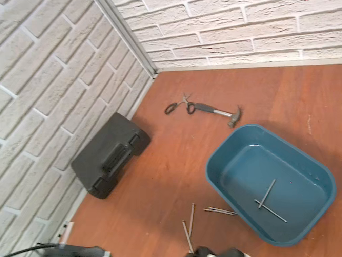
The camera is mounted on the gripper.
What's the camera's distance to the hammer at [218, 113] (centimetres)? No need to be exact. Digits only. 65
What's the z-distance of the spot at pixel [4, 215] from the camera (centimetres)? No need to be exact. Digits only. 73
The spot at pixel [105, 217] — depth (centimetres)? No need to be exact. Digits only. 67
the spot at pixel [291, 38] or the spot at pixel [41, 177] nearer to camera spot at pixel [291, 38]
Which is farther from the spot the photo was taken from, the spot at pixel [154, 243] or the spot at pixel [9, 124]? spot at pixel [9, 124]
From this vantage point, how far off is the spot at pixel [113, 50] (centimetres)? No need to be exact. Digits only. 93
